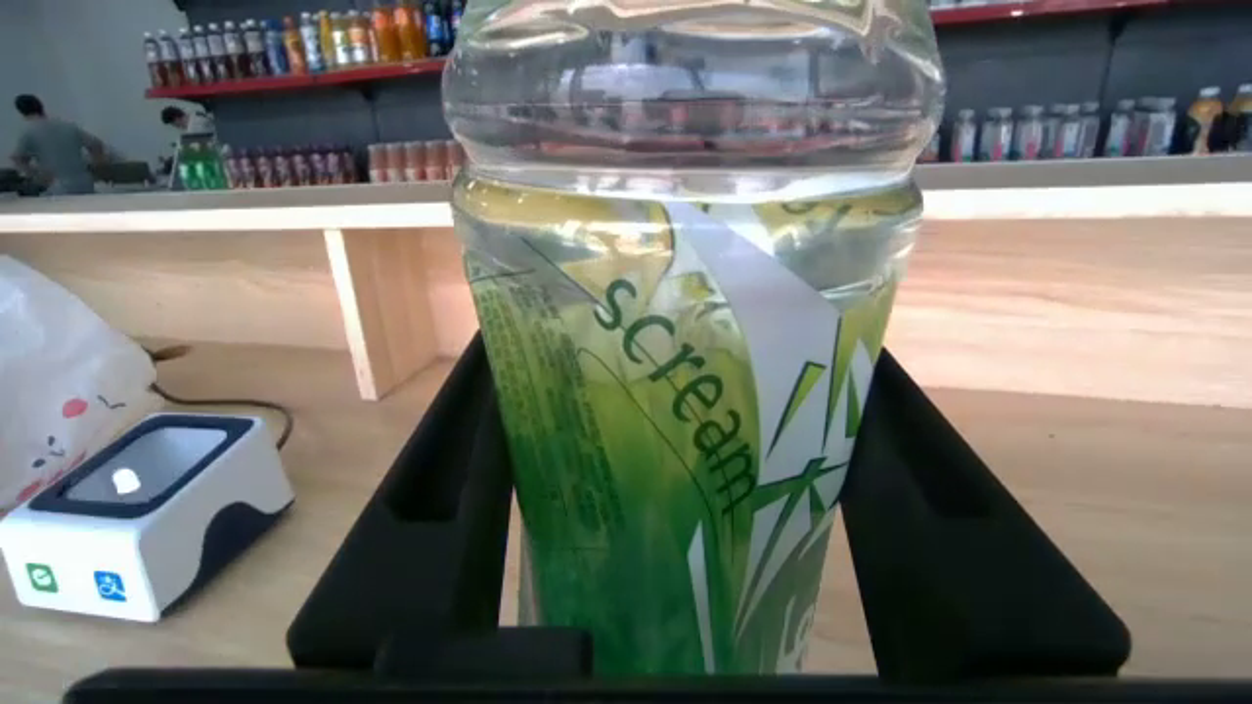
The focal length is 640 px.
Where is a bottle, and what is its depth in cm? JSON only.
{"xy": [685, 216], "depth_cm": 7.2}
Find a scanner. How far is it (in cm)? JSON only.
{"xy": [137, 505], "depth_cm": 33.6}
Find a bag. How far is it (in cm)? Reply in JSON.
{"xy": [59, 392], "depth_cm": 48.9}
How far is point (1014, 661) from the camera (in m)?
0.062
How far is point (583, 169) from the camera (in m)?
0.077
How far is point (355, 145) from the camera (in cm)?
234.2
